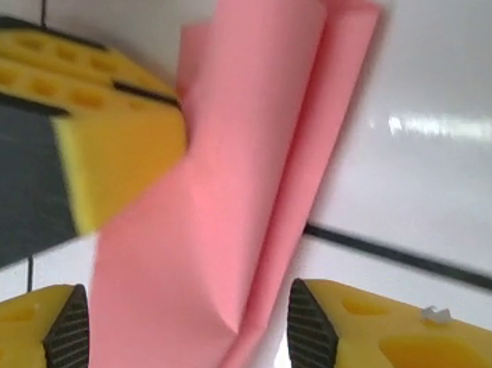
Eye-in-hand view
| the slim salmon-pink paper plane at (194, 261) left/right from fingers | Right 0.3 cm. |
| the slim salmon-pink paper plane at (194, 261) distance from viewpoint | 16.4 cm. |
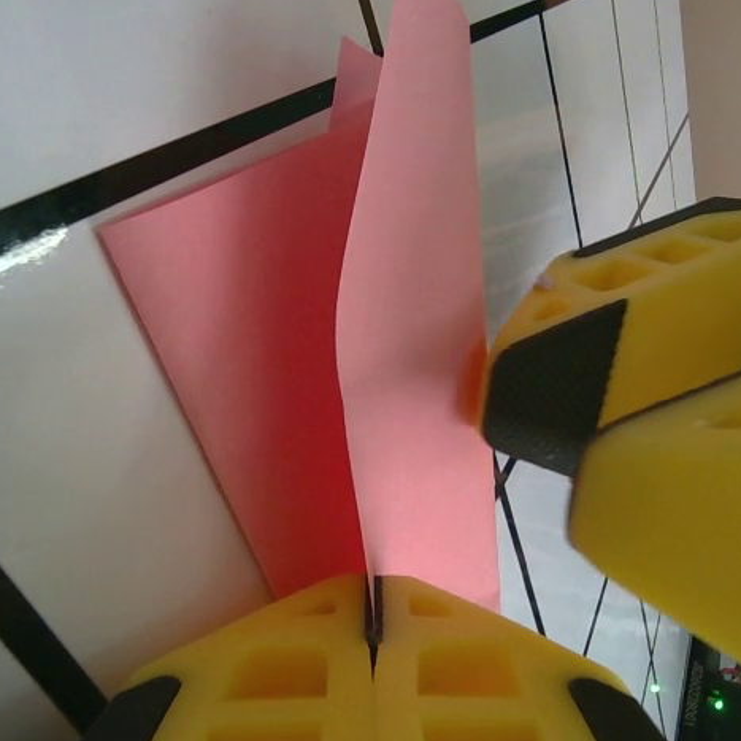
| the slim salmon-pink paper plane at (307, 294) left/right from fingers | Left 1.1 cm. |
| the slim salmon-pink paper plane at (307, 294) distance from viewpoint | 9.7 cm. |
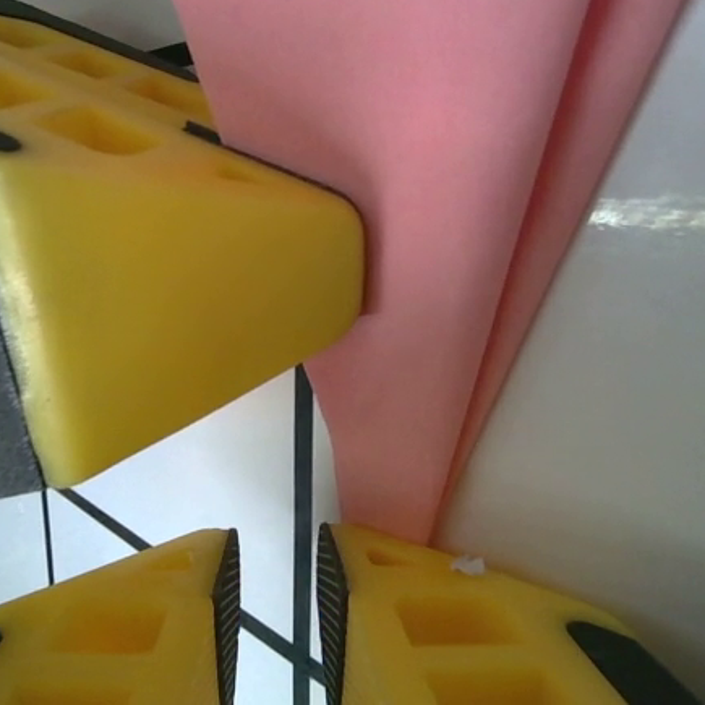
| the pink sheet at (391, 64) left/right from fingers | Right 1.1 cm. |
| the pink sheet at (391, 64) distance from viewpoint | 6.5 cm. |
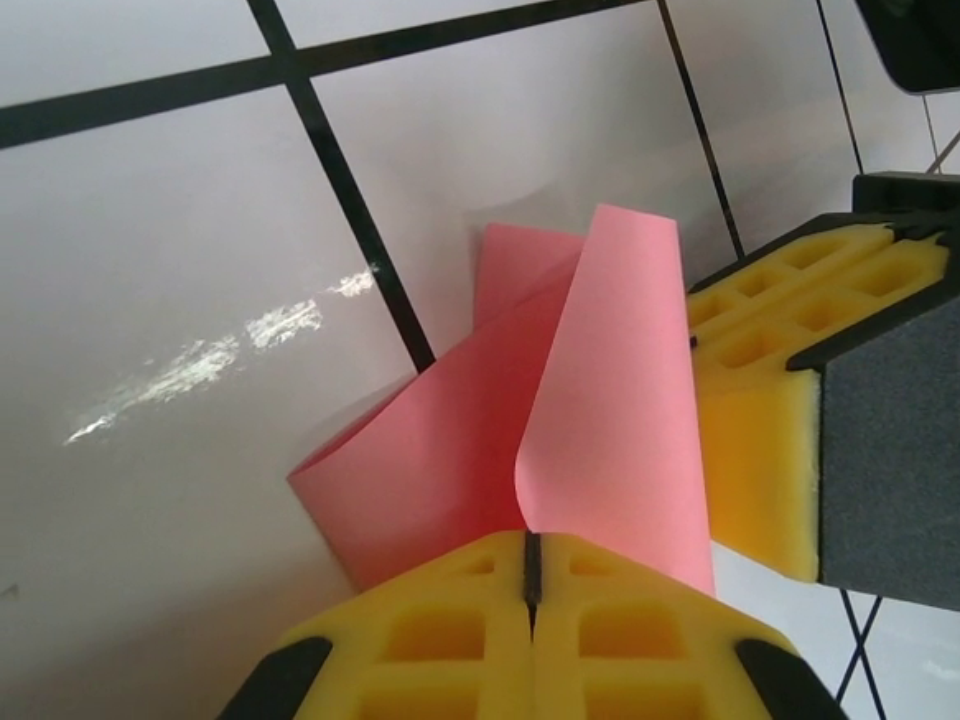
| the thin salmon-pink paper sheet at (550, 424) distance from viewpoint | 9.3 cm. |
